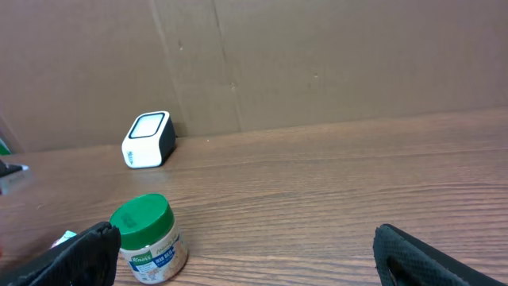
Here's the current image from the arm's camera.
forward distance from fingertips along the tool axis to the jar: 0.13 m.
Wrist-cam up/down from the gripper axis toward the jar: Down.
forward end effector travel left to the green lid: 0.15 m.
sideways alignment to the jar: 0.11 m left.
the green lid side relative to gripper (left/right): Left.
